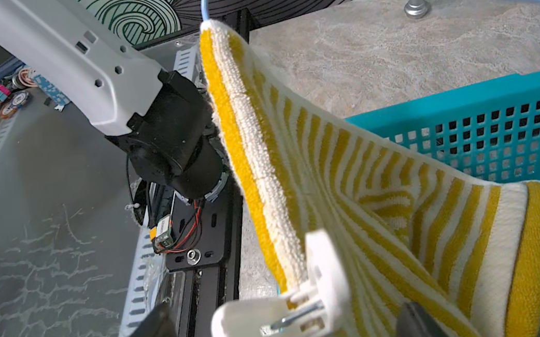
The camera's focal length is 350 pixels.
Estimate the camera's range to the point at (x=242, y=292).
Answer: It's about 362 mm away.
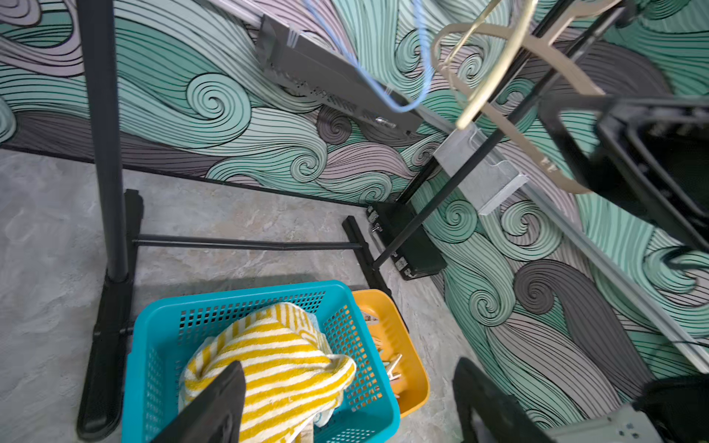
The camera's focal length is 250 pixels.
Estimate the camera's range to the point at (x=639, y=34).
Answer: It's about 580 mm away.
